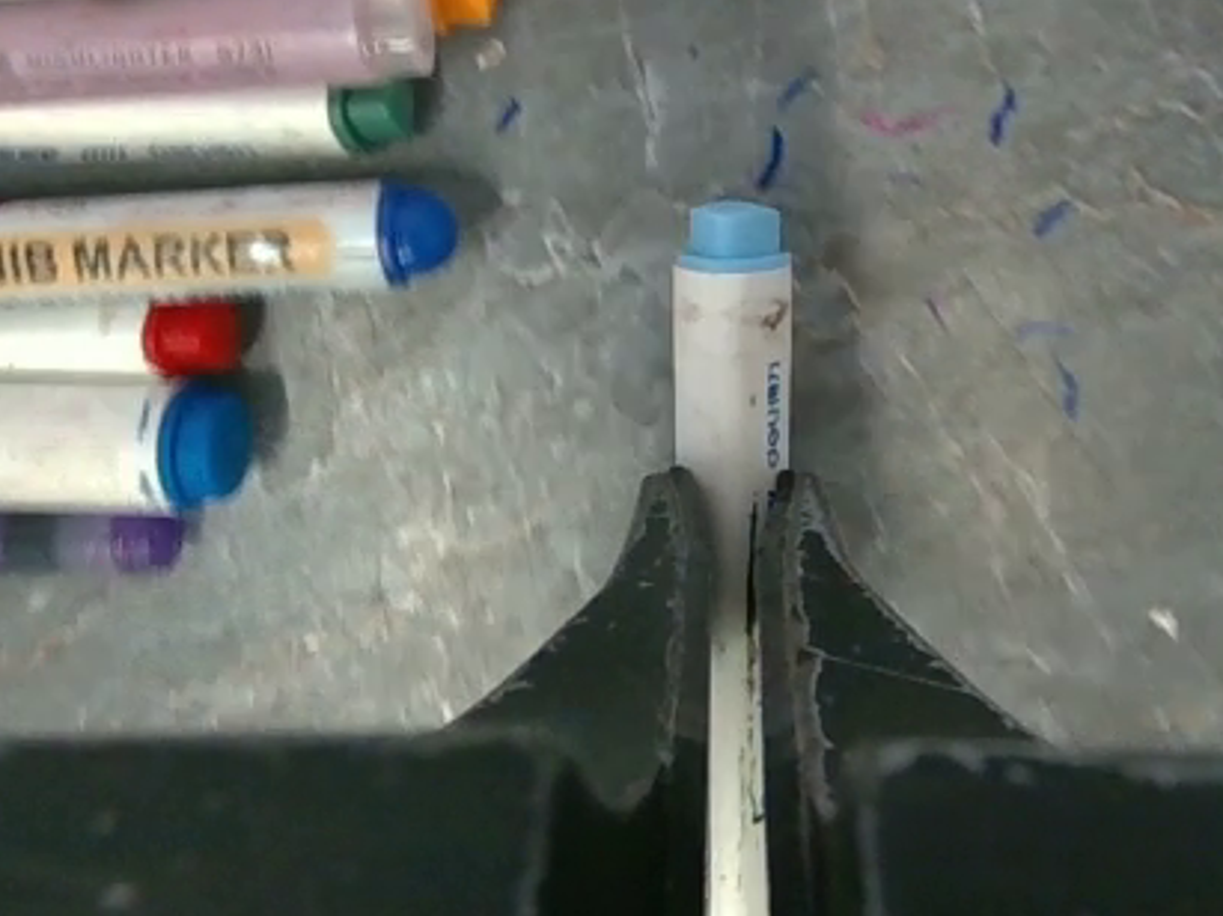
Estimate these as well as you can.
- Could you tell me how far apart the blue cap seen at (209, 432) and the pen seen at (733, 269) really are?
- 6.4 cm
- Set the gripper width for the blue cap seen at (209, 432): how wide is it?
- 1.0 cm
- what is distance of the blue cap seen at (209, 432) to the camera
- 14.7 cm
